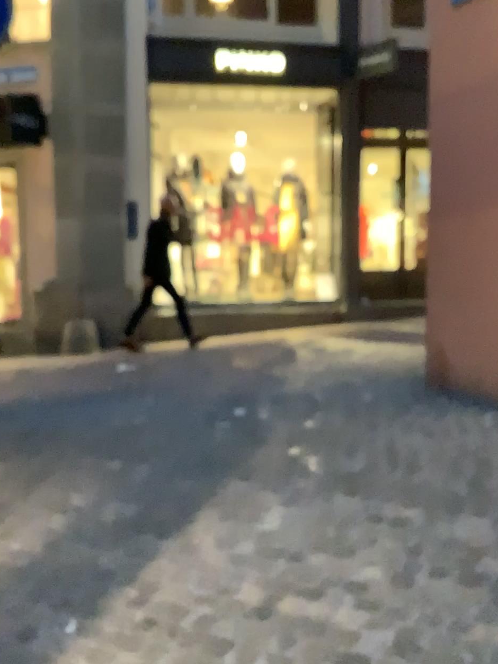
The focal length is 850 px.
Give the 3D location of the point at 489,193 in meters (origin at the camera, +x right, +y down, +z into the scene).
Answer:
(1.39, -0.80, 4.93)

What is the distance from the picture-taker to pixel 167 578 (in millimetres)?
2910

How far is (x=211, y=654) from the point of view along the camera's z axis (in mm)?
2402

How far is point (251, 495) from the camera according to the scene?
367cm

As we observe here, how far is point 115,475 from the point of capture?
4.06 metres

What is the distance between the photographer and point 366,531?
3213 millimetres

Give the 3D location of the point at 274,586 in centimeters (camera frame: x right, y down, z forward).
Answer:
(9, 84, 280)

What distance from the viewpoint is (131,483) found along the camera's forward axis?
3.93 m

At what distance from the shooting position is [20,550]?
10.6ft

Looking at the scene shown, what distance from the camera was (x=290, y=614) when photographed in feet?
8.54

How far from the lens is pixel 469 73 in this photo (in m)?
5.01

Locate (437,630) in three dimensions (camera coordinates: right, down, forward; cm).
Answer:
(54, 86, 245)
